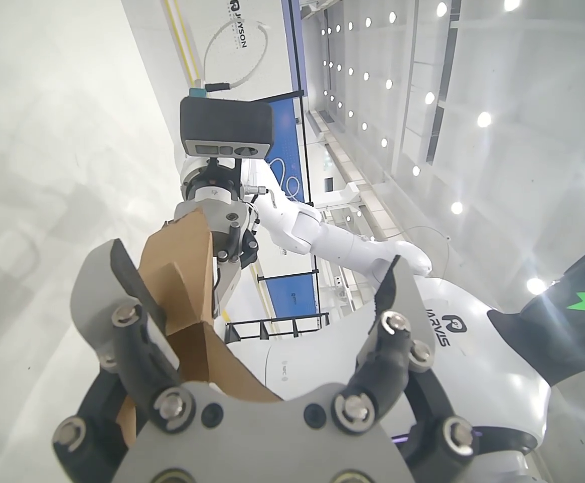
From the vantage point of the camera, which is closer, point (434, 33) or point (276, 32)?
point (276, 32)

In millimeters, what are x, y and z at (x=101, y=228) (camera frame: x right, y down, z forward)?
(-290, -21, 333)

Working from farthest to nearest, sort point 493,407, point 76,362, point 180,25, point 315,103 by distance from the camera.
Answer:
point 315,103 > point 180,25 > point 493,407 > point 76,362

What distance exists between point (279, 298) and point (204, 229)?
14.895 ft

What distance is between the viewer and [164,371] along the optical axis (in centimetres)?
6.3

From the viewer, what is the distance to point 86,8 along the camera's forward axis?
0.33 meters

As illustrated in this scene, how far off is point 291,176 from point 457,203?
129.39 inches

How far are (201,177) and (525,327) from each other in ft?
1.82

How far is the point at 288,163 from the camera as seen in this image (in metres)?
3.23

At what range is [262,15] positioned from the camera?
2.27 metres

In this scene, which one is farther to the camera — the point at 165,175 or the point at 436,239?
the point at 436,239

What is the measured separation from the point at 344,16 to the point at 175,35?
236.48 inches

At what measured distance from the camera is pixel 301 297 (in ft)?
15.00

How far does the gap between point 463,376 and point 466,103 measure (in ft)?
17.02

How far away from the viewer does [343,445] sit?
5.2cm

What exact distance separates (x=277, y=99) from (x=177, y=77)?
106.1cm

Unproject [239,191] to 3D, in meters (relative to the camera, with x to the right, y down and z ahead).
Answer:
(-0.061, -0.058, 0.278)

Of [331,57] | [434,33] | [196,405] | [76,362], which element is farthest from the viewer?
[331,57]

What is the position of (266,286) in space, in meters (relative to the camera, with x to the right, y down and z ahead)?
(-0.495, 0.843, 4.486)

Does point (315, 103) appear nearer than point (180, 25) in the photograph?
No

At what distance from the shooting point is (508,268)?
3987 mm

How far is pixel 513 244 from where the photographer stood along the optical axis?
152.50 inches

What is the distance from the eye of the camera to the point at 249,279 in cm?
398.6
